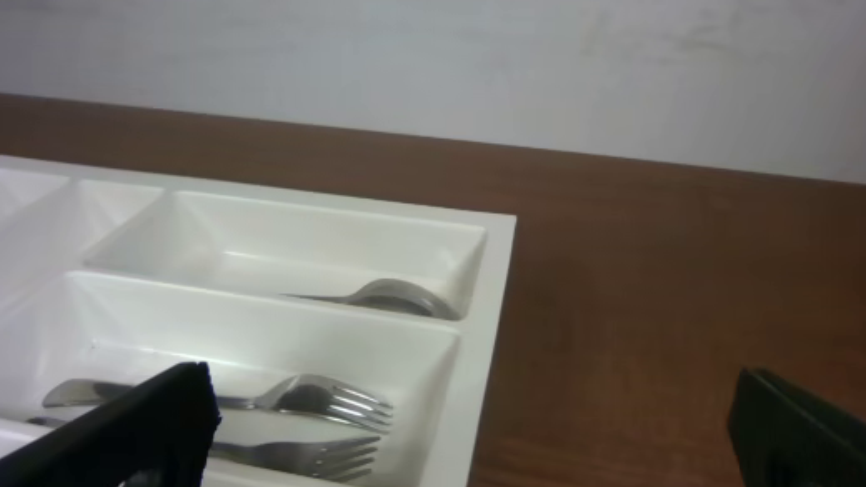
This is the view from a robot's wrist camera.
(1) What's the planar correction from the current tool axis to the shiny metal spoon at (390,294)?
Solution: 5.5 centimeters to the left / 14.5 centimeters down.
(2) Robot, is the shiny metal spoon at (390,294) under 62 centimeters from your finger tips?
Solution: Yes.
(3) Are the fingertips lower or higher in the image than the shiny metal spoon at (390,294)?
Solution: Lower.
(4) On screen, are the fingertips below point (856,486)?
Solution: No.
